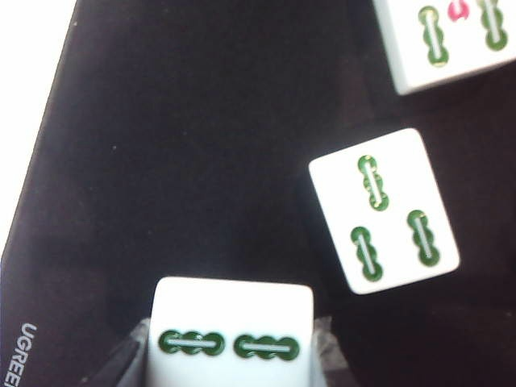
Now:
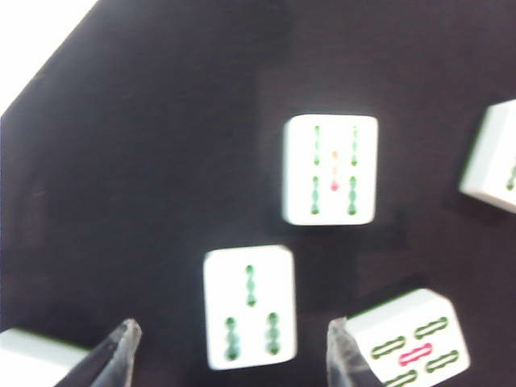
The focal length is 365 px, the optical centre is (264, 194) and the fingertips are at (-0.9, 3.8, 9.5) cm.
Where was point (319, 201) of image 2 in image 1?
[442, 40]
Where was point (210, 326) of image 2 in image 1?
[336, 244]
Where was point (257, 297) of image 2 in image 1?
[387, 195]
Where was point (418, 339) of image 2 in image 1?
out of view
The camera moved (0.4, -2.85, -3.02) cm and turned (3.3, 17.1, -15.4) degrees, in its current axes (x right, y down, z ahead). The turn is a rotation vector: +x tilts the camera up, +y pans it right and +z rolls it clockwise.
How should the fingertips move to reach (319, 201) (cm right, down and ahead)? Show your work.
In image 1: (442, 40)
Lens distortion: small
With the camera's turn undone = (442, 40) rotated by (-3.3, -17.1, 15.4) degrees = (347, 111)
Shift in y = 111 − 201 = -90 px
Pixels from centre = 111 − 194 = -83 px
Depth = (focal length × move down − pixels from centre × move ahead) ÷ shift = (365 × (-2.85) − (-83) × (-3.02)) ÷ (-90) = (-1040.25 − 250.66) ÷ (-90) = -1290.91 ÷ (-90) = 14.3 cm
Right of the camera = (x − centre x) × depth ÷ focal length = (319 − 264) × 14.3 ÷ 365 = 2.2 cm
Down from the camera = (y − centre y) × depth ÷ focal length = (201 − 194) × 14.3 ÷ 365 = 0.3 cm
Offset = (right, down, depth) − fingertips = (2.2, 0.3, 14.3) − (-0.9, 3.8, 9.5) = (3.1, -3.5, 4.8) cm
Is that point where the fingertips would close? no
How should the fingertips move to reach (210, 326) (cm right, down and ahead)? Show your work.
In image 1: (336, 244)
Lens distortion: small
With the camera's turn undone = (336, 244) rotated by (-3.3, -17.1, 15.4) degrees = (209, 268)
Shift in y = 268 − 326 = -58 px
Pixels from centre = 268 − 194 = 74 px
Depth = (focal length × move down − pixels from centre × move ahead) ÷ shift = (365 × (-2.85) − 74 × (-3.02)) ÷ (-58) = (-1040.25 − (-223.48)) ÷ (-58) = -816.77 ÷ (-58) = 14.1 cm
Right of the camera = (x − centre x) × depth ÷ focal length = (210 − 264) × 14.1 ÷ 365 = -2.1 cm
Down from the camera = (y − centre y) × depth ÷ focal length = (326 − 194) × 14.1 ÷ 365 = 5.1 cm
Offset = (right, down, depth) − fingertips = (-2.1, 5.1, 14.1) − (-0.9, 3.8, 9.5) = (-1.2, 1.3, 4.6) cm
Is that point where the fingertips would close? no
